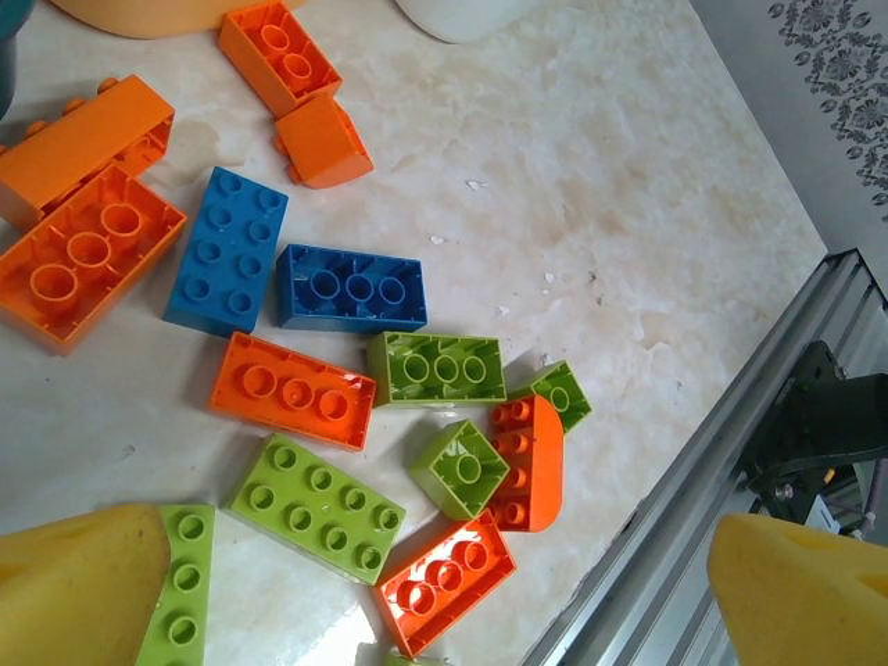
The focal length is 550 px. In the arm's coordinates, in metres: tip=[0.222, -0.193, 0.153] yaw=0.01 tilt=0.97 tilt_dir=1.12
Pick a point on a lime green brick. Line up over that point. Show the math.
Lime green brick: pixel (178, 597)
Going straight down, the gripper lands at: (237, 544)
Gap right in the picture ≈ -0.020 m
Gap up in the picture ≈ -0.017 m
Picture right, in the arm's axes = (cos(yaw), sin(yaw)) = (cos(0.01), sin(0.01)) = (1.000, 0.010)
Picture up, in the arm's axes = (-sin(yaw), cos(yaw)) = (-0.010, 1.000)
Move = gap right × picture right + gap up × picture up = -0.020 × (1.000, 0.010) + (-0.017) × (-0.010, 1.000) = (-0.020, -0.017) m
Target = tip + move = (0.222, -0.193) + (-0.020, -0.017) = (0.202, -0.210) m
Distance to move = √((-0.020)² + (-0.017)²) = 0.026 m
Lined up before the move (within 0.02 m)? 0.026 ≥ 0.02, so no
